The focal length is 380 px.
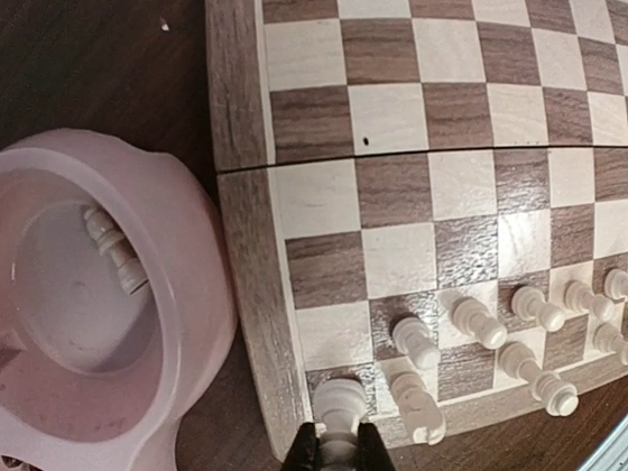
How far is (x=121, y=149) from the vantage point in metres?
0.138

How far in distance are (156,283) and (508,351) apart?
0.521 ft

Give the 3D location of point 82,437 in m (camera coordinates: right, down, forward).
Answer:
(-0.109, 0.092, 0.136)

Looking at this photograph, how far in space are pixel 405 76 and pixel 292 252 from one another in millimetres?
85

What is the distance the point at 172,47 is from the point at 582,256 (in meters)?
0.227

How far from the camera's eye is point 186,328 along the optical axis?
0.130m

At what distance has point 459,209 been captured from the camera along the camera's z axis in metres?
0.150

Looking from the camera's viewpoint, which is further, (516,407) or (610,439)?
(610,439)

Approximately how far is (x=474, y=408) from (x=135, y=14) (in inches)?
10.42

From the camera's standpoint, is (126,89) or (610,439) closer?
(126,89)

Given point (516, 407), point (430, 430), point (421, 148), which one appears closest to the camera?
point (430, 430)

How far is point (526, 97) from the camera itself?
144 mm

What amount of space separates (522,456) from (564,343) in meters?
0.106

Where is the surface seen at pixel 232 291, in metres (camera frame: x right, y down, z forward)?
(-0.036, 0.024, 0.163)

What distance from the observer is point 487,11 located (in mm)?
138

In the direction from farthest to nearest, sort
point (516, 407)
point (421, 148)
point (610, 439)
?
point (610, 439)
point (516, 407)
point (421, 148)

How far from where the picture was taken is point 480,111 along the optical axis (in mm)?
145

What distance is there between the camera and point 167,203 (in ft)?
0.456

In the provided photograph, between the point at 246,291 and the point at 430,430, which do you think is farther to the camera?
the point at 246,291

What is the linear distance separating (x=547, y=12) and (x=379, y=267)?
15.1cm

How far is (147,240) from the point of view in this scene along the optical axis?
12.2 cm

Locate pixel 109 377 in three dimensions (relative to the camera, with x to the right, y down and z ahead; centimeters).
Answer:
(-10.7, 7.2, 16.8)

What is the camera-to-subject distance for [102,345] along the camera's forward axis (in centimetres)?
17.0
